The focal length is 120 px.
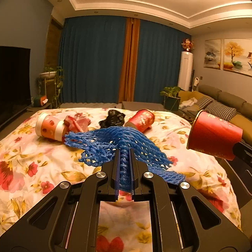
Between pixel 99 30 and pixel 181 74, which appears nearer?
pixel 99 30

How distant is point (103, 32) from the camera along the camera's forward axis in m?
2.25

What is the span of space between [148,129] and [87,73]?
283.0cm

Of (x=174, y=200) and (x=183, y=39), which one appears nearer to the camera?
(x=174, y=200)

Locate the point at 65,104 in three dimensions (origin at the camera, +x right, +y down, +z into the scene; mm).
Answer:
(-1559, -550, 2748)

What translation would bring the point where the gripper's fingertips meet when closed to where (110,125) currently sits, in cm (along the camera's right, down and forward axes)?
(-4.2, -3.5, 19.5)

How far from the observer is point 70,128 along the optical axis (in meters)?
0.27

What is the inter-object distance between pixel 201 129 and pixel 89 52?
3085 millimetres

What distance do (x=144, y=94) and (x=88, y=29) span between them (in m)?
2.37

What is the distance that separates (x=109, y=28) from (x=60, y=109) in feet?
9.65

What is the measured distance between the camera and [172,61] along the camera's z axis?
2.77m

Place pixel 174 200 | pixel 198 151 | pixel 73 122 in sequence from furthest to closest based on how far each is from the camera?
pixel 73 122 > pixel 198 151 > pixel 174 200

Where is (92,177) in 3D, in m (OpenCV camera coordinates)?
(-0.022, 0.034, 0.072)

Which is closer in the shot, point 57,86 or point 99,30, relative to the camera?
point 57,86

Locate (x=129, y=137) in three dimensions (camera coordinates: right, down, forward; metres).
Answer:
(0.004, 0.013, 0.131)

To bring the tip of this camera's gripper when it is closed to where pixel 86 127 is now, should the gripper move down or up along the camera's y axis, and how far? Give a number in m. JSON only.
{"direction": "up", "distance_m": 0.028}

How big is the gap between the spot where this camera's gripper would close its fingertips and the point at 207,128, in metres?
0.12

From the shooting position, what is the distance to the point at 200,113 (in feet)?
0.52

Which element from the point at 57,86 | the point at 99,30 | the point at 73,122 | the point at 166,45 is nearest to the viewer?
the point at 73,122

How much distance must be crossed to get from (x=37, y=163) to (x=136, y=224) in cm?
23.9

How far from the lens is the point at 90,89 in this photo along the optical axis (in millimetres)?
2846

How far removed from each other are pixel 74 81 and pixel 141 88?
5.768ft

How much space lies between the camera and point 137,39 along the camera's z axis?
2.43 meters

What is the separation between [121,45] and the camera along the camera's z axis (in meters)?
2.47

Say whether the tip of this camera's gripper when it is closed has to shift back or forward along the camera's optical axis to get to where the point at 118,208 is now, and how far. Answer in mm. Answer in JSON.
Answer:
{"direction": "forward", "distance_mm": 31}

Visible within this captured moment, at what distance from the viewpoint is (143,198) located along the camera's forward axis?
6.5cm

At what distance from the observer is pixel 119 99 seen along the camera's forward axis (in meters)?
3.07
